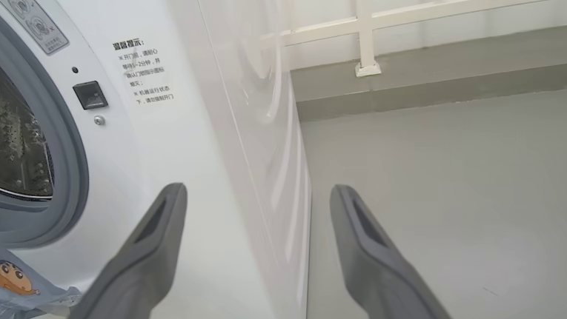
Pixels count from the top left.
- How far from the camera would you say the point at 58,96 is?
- It's 26.9cm away.
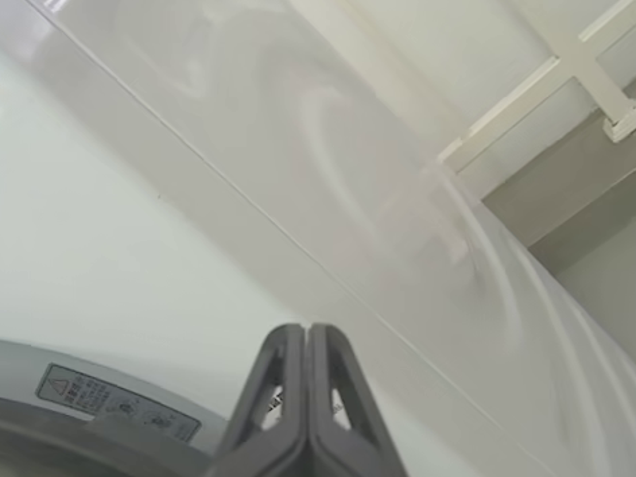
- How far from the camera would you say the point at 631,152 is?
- It's 101.2cm away.
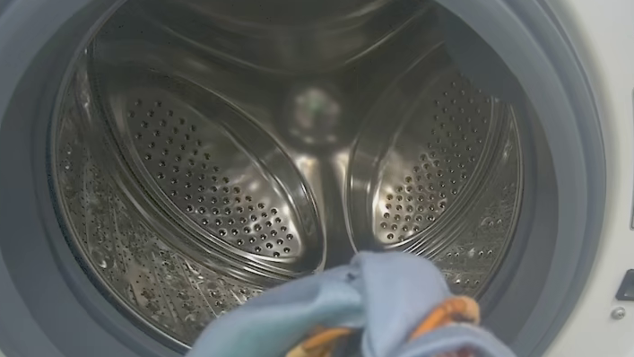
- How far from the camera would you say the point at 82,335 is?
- It's 27.0cm away.
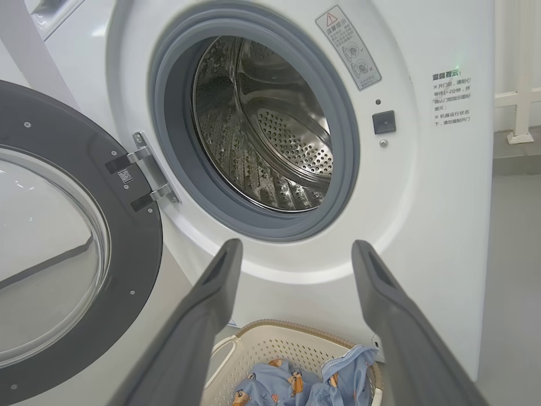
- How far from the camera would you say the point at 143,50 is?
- It's 37.5cm away.
